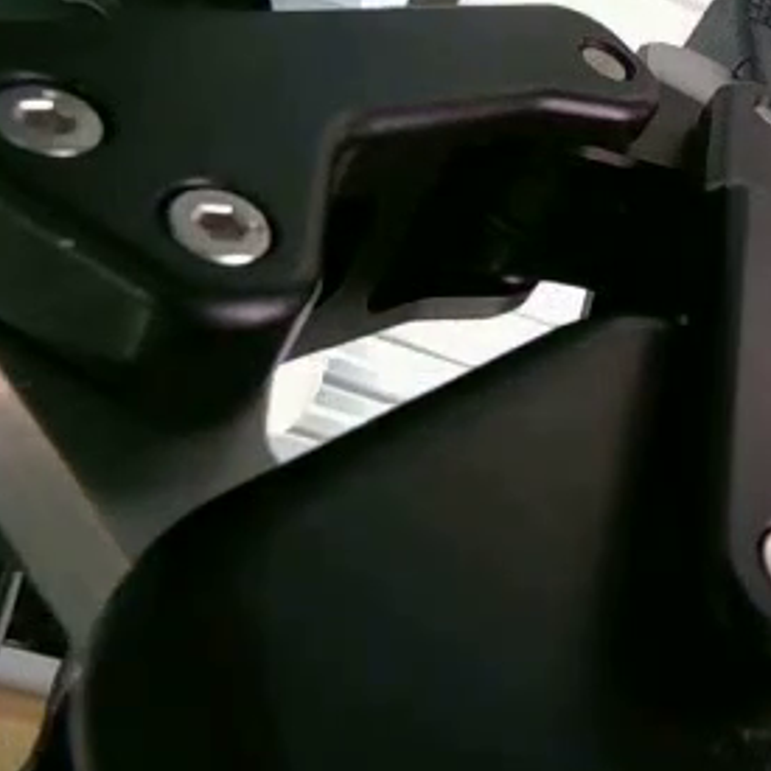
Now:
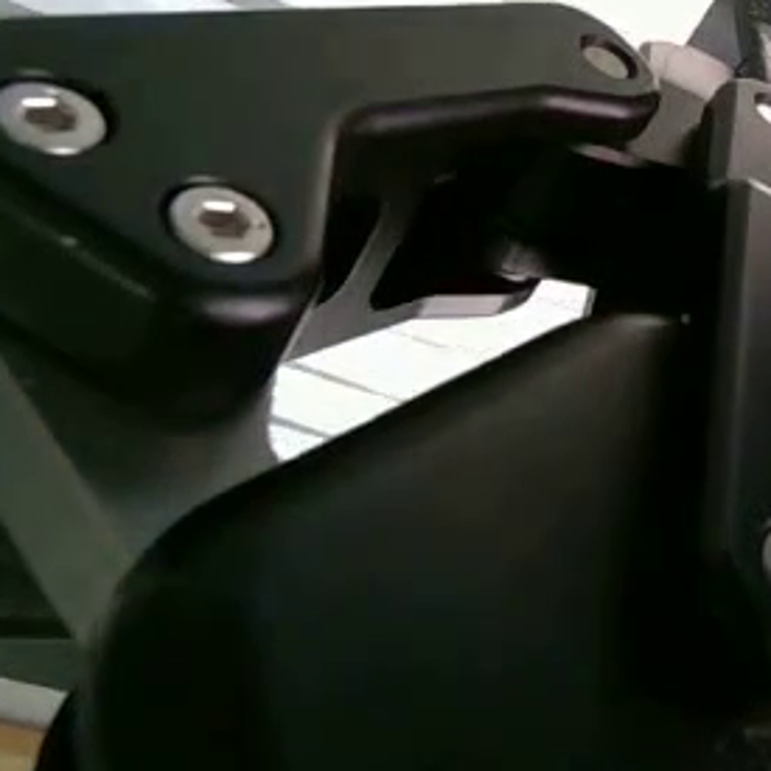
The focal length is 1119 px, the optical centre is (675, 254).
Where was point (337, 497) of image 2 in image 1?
on the gripper
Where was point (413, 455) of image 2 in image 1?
on the gripper
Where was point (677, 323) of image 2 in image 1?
on the gripper
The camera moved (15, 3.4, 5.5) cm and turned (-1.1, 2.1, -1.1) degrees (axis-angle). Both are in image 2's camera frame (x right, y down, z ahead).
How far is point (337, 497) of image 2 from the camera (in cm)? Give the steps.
Same point in image 1: it moves with the camera, so can't triangulate
Depth ≈ 6.7 cm
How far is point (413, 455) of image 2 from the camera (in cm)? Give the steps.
Same point in image 1: it moves with the camera, so can't triangulate
Depth ≈ 7.3 cm
